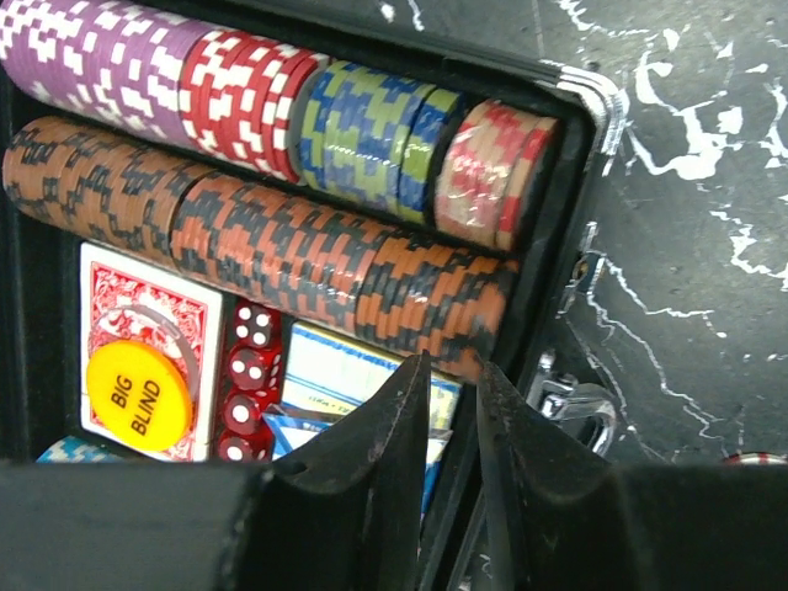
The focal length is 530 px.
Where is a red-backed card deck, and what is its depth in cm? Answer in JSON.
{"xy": [122, 282], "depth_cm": 20.9}
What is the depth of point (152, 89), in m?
0.155
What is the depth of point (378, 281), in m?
0.157
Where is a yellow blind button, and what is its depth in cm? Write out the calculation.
Position in the image: (137, 388)
Endpoints: (95, 351), (181, 437)
Span in the image = sqrt((181 - 95)**2 + (437 - 351)**2) = 122 px
Real span ~ 4.9 cm
Distance from the camera = focal length * real span / span in the image = 530 * 4.9 / 122 = 21.3 cm
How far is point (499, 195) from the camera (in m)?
0.138
